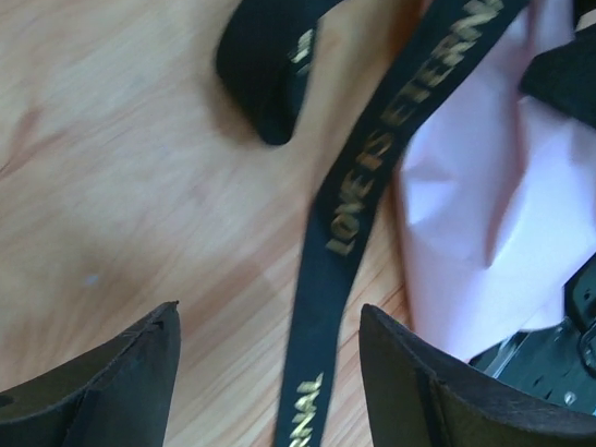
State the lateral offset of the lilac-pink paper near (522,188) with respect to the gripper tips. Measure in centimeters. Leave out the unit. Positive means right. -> 8.6
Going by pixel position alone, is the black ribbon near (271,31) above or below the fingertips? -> above
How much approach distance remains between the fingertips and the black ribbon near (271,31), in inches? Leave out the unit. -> 2.6
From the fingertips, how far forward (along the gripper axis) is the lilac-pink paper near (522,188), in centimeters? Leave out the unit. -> 3.8
